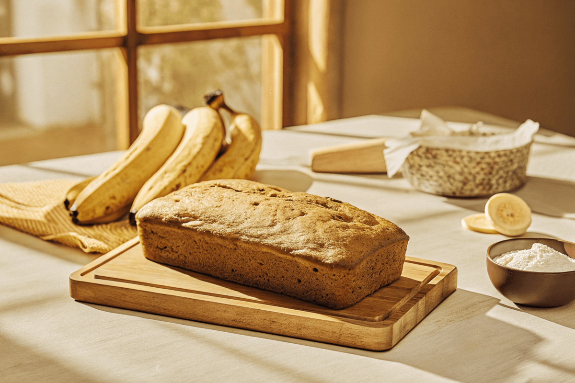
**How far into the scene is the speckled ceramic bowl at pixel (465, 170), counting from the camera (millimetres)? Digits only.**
959

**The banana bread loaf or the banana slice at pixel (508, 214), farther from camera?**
banana slice

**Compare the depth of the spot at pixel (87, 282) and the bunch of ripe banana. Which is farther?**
bunch of ripe banana

